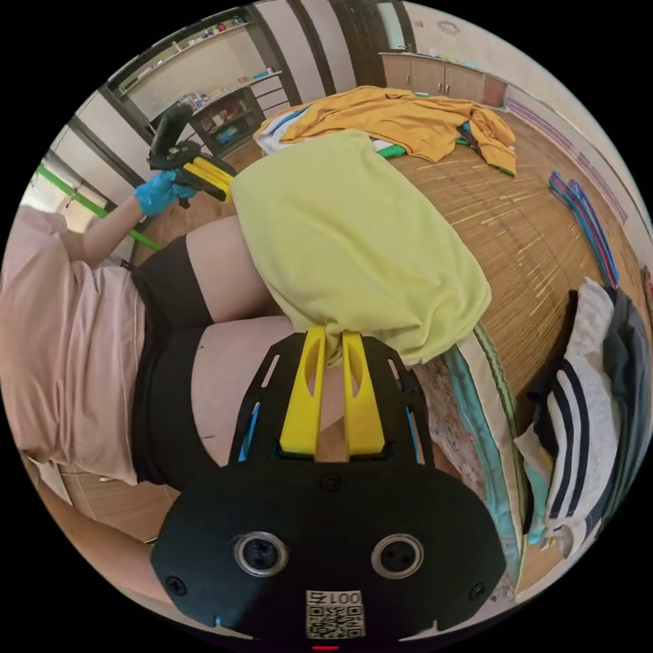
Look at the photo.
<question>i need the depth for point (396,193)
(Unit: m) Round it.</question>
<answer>Somewhere near 0.18 m.</answer>
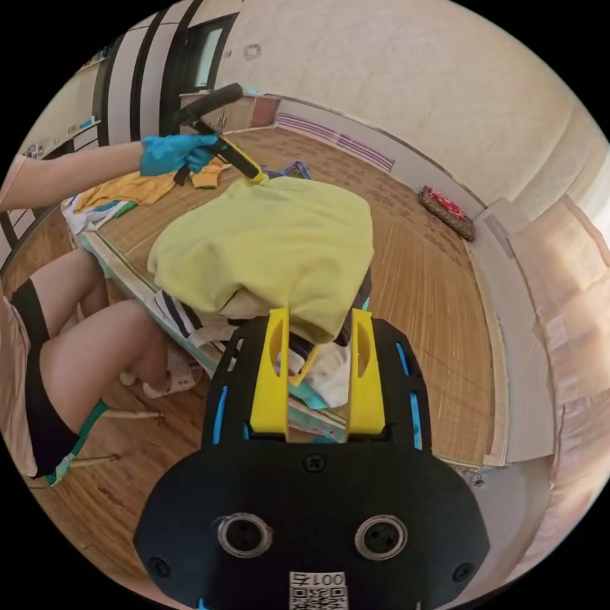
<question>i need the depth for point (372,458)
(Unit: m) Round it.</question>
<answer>Somewhere near 0.04 m.</answer>
